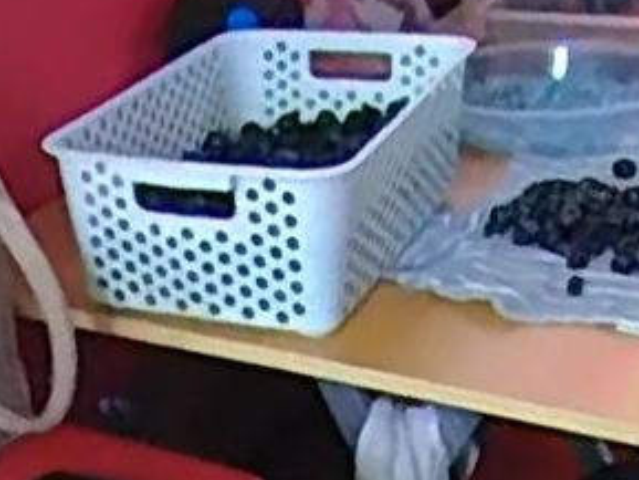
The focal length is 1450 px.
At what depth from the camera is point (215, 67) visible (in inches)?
42.48

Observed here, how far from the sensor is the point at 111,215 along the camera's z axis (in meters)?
0.896

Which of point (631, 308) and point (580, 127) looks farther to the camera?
point (580, 127)

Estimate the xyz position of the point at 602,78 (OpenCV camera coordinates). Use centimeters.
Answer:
(22.3, -12.8, 116.2)

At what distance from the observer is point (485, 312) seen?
34.55 inches

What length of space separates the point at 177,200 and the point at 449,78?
0.242 metres

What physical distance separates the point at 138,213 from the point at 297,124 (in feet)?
0.790

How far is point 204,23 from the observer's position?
3.913 ft

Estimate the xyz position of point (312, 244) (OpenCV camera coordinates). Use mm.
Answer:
(-4, 3, 845)

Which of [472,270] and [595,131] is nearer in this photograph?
[472,270]

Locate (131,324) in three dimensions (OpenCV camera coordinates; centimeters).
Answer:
(-12.0, 5.4, 91.8)

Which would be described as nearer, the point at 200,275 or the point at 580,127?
the point at 200,275

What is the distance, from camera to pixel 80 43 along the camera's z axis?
1.182 meters

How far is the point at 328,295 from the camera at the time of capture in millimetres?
856

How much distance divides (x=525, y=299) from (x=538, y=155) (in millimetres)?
200

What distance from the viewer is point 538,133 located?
1.069 meters

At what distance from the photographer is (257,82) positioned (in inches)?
43.41

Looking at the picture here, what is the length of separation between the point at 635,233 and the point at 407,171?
0.148 meters

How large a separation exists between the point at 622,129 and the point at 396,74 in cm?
16.9

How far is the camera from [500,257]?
0.927 metres

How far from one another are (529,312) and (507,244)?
0.085m
